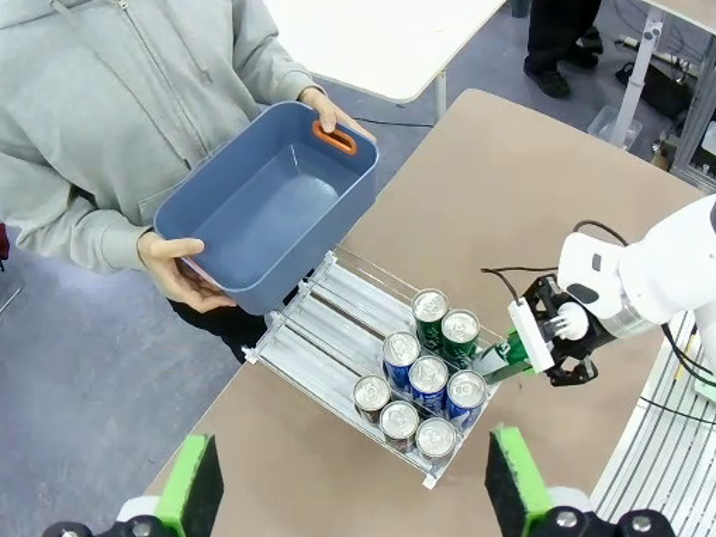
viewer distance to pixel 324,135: 28.4 inches.
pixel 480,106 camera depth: 42.0 inches.
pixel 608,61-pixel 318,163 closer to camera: Pixel 318,163.
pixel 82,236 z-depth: 25.2 inches.
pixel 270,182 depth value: 30.3 inches.
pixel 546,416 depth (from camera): 28.9 inches.
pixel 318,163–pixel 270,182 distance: 3.1 inches.
